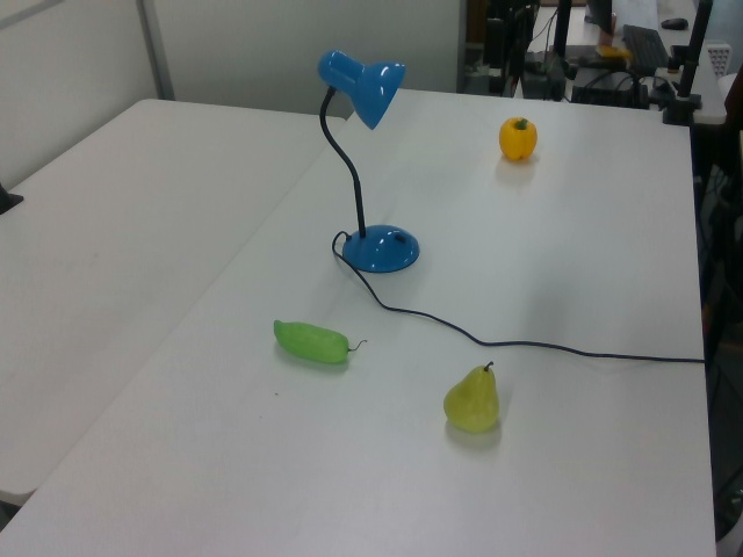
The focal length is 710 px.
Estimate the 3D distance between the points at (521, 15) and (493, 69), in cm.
9.3
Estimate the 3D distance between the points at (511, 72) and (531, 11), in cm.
9.1
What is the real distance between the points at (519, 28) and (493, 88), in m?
0.087
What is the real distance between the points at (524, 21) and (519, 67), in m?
0.085
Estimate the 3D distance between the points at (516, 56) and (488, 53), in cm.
11.5
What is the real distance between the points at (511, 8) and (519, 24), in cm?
3.0
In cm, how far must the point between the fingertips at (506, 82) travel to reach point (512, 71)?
4.4
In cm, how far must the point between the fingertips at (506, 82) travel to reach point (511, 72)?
4.4
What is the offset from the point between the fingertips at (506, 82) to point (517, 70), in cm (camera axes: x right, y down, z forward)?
2.1, -2.7, 2.7
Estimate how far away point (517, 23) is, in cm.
98.0
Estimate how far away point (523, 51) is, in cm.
106.0
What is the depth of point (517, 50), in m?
1.061
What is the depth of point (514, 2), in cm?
95.3
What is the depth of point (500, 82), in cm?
100.0
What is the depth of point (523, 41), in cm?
103.9
